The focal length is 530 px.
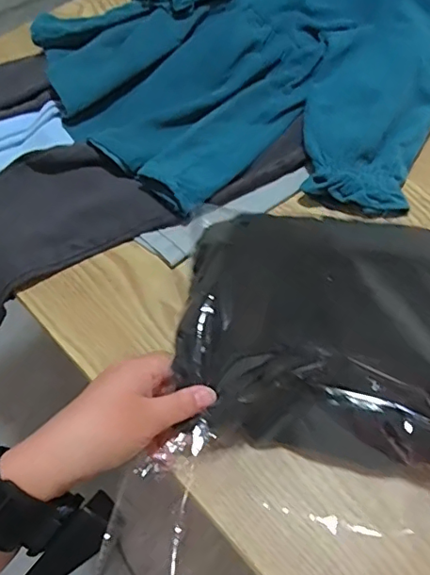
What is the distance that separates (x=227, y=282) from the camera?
15.89 inches

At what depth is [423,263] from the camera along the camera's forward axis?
39.7 centimetres

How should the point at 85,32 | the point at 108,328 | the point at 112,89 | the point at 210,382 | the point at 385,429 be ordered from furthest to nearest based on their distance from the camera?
the point at 85,32
the point at 112,89
the point at 108,328
the point at 210,382
the point at 385,429

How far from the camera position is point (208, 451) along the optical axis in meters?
0.381

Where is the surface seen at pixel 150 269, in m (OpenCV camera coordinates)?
(-0.060, -0.016, 0.494)

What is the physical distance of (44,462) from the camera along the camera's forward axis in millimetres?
319

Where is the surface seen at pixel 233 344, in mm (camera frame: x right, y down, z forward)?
(14, 42, 382)

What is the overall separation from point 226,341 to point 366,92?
0.332 metres

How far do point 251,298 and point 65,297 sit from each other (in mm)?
194

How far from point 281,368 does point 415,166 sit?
0.973 ft

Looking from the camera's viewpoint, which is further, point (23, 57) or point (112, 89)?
point (23, 57)

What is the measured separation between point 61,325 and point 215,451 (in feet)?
0.637

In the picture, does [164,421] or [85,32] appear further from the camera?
[85,32]

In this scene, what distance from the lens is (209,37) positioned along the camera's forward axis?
61.5 cm

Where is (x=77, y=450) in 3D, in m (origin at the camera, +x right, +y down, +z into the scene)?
(-0.086, 0.102, 0.326)

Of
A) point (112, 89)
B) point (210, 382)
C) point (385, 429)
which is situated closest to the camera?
point (385, 429)

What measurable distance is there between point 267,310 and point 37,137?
0.365 meters

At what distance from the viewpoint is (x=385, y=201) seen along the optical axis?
499 mm

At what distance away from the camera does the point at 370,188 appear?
0.503m

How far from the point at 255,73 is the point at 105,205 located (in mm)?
221

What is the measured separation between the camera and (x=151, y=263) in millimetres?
498

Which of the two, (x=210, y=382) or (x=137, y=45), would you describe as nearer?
(x=210, y=382)

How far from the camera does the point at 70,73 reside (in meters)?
0.595
